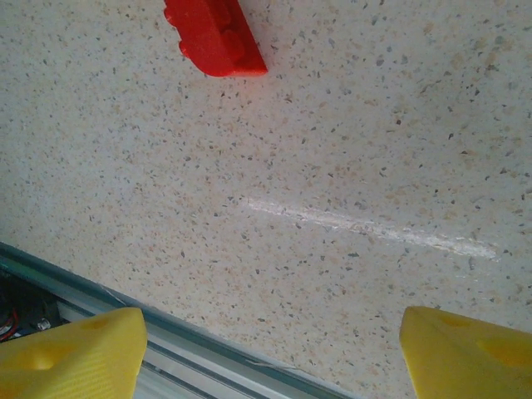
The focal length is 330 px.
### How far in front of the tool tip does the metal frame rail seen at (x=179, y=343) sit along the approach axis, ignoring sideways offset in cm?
around 12.9 cm

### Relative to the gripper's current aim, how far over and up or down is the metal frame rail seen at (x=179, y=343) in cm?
7.8 cm left; 16.1 cm down

